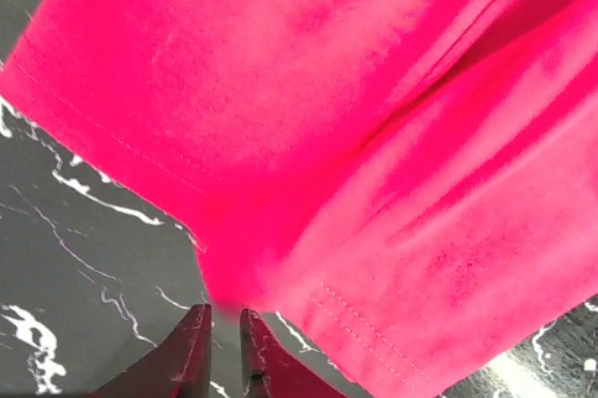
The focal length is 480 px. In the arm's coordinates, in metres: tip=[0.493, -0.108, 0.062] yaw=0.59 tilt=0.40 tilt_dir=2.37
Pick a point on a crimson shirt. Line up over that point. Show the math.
Crimson shirt: at (353, 140)
Going straight down, the gripper lands at: (236, 255)
Error right in the image ≈ 0.038 m
Error up in the image ≈ 0.048 m
Image right, in the arm's axes = (cos(yaw), sin(yaw)) = (cos(0.59), sin(0.59)) = (0.831, 0.556)
Image up, in the arm's axes = (-sin(yaw), cos(yaw)) = (-0.556, 0.831)
Move = error right × image right + error up × image up = 0.038 × (0.831, 0.556) + 0.048 × (-0.556, 0.831) = (0.005, 0.061) m
Target = tip + move = (0.493, -0.108) + (0.005, 0.061) = (0.498, -0.047) m
Distance to move = √(0.005² + 0.061²) = 0.061 m
Already lined up (within 0.02 m)? 0.061 ≥ 0.02, so no
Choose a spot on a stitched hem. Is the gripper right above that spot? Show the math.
Stitched hem: at (360, 325)
Going straight down, the gripper lands at: (236, 255)
Error right in the image ≈ 0.050 m
Error up in the image ≈ -0.025 m
Image right, in the arm's axes = (cos(yaw), sin(yaw)) = (cos(0.59), sin(0.59)) = (0.831, 0.556)
Image up, in the arm's axes = (-sin(yaw), cos(yaw)) = (-0.556, 0.831)
Move = error right × image right + error up × image up = 0.050 × (0.831, 0.556) + (-0.025) × (-0.556, 0.831) = (0.055, 0.007) m
Target = tip + move = (0.493, -0.108) + (0.055, 0.007) = (0.548, -0.101) m
Distance to move = √(0.055² + 0.007²) = 0.055 m
Lined up (within 0.02 m)? 0.055 ≥ 0.02, so no
